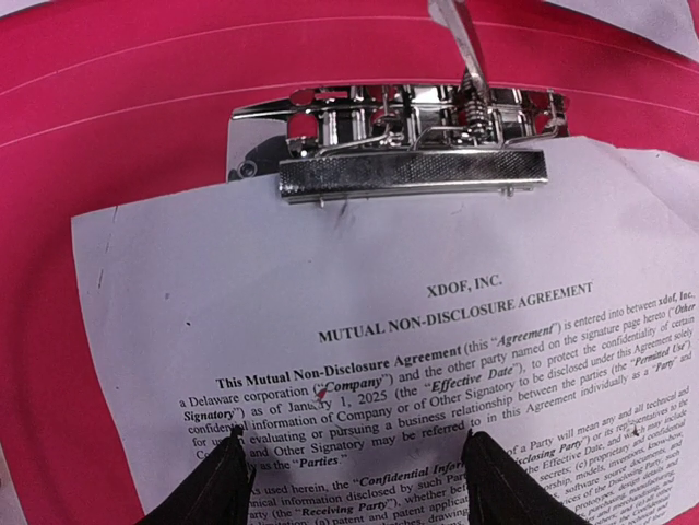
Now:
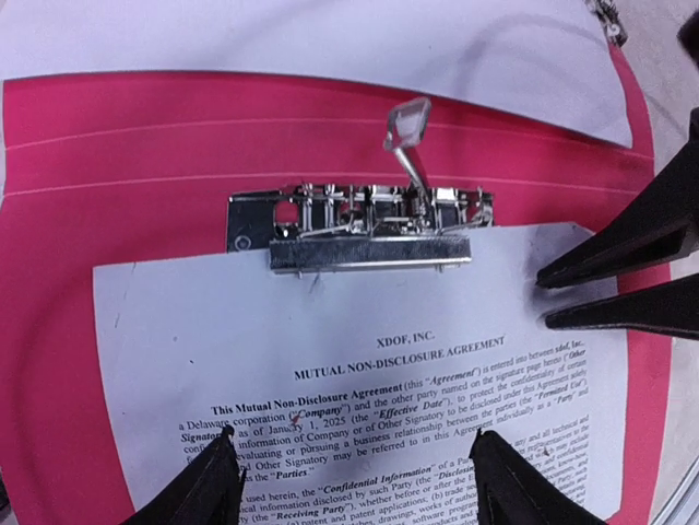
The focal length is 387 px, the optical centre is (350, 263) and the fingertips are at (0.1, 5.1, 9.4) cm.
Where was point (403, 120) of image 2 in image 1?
out of view
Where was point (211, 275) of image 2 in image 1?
[208, 212]
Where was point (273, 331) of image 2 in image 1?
[289, 279]
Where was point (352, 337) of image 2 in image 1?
[393, 285]
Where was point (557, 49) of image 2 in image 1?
out of view
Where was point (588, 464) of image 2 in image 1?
[681, 446]
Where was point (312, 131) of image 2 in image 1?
[335, 33]
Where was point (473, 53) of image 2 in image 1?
out of view
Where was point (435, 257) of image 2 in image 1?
[500, 176]
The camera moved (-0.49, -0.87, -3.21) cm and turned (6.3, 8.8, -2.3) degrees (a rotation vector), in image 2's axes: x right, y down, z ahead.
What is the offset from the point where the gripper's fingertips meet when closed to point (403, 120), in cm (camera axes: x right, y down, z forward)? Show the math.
Match in image 1: out of view, so can't triangulate
Depth by eye ≈ 7.6 cm
Right of the camera ≈ 1.1 cm
Down from the camera ≈ -3.0 cm
Offset = (right, down, depth) - fingertips = (1.1, -3.0, 7.6) - (0.1, 5.1, 9.4) = (1.0, -8.1, -1.8) cm
If I closed now, would that point be between the fingertips? no
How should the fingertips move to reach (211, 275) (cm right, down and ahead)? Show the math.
Match in image 1: (208, 212)
Lens distortion: small
With the camera's turn undone = (208, 212) rotated by (-6.3, -8.8, 2.3) degrees = (139, 246)
Disparity in x = 139 - 211 = -72 px
Pixels from centre = 139 - 350 = -211 px
Depth = (focal length * move right - pixels from centre * move ahead) / disparity = (387 * (-0.49) - (-211) * (-3.21)) / (-72) = (-189.63 - 677.31) / (-72) = -866.94 / (-72) = 12.0 cm
Right of the camera ≈ -4.5 cm
Down from the camera ≈ 0.4 cm
Offset = (right, down, depth) - fingertips = (-4.5, 0.4, 12.0) - (0.1, 5.1, 9.4) = (-4.6, -4.7, 2.6) cm
If I closed now, would that point be between the fingertips? no
